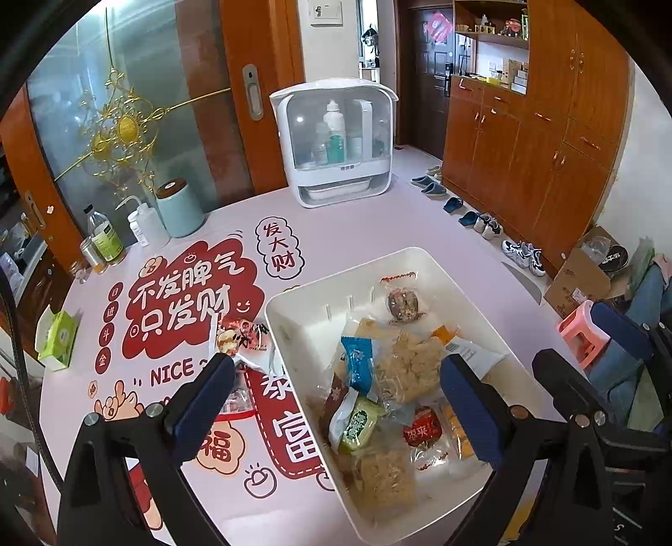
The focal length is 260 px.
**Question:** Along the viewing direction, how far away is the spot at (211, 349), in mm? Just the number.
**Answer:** 333

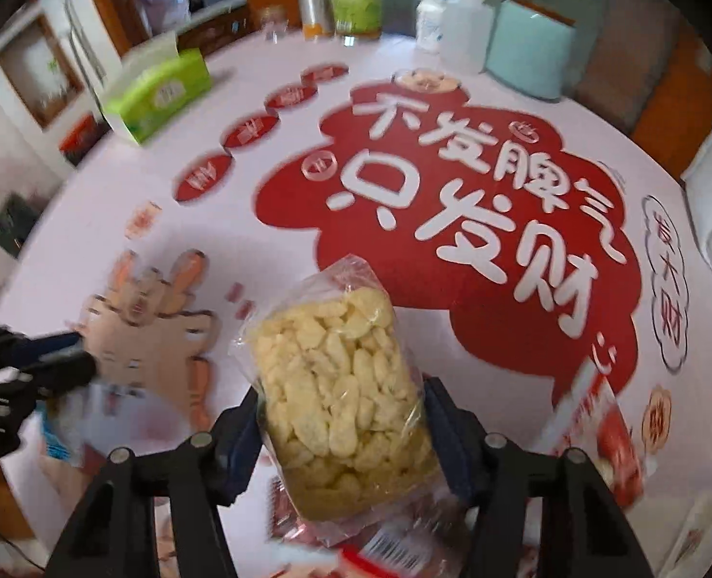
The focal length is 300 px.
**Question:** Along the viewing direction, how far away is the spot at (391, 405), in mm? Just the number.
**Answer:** 94

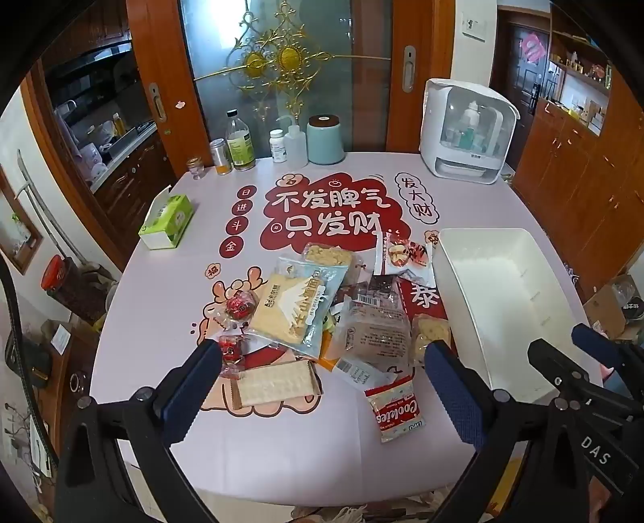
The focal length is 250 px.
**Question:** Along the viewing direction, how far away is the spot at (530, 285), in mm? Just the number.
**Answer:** 375

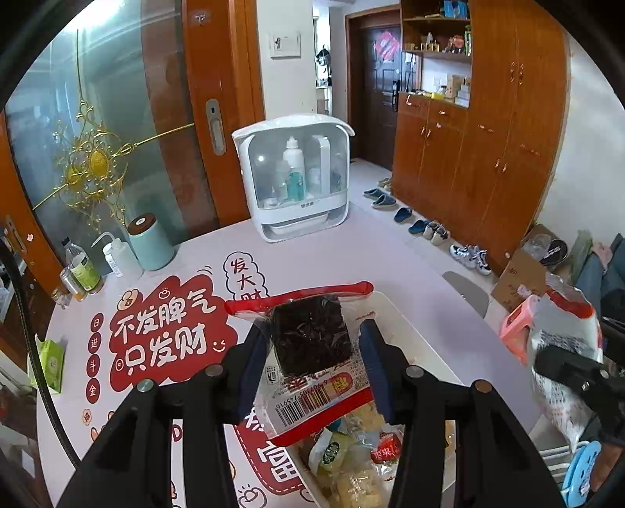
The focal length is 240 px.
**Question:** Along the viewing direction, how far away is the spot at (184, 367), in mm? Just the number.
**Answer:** 371

